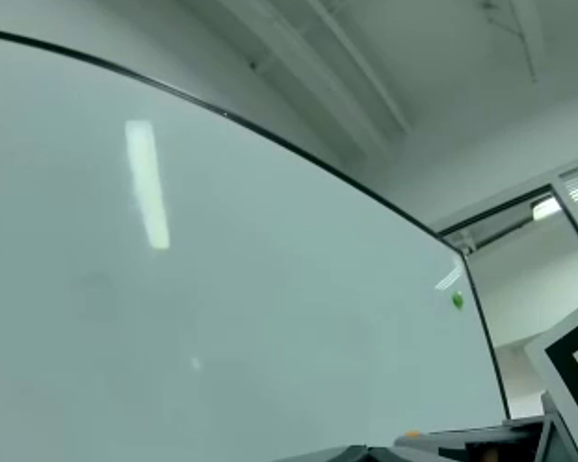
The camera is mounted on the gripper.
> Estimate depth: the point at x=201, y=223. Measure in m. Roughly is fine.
0.28 metres.
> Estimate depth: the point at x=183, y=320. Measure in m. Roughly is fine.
0.22 metres.
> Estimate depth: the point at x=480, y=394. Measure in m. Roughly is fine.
0.32 metres.
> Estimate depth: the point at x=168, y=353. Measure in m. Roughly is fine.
0.19 metres.
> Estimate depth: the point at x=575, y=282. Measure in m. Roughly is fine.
1.77 metres.
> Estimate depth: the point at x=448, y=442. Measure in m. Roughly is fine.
0.10 metres.
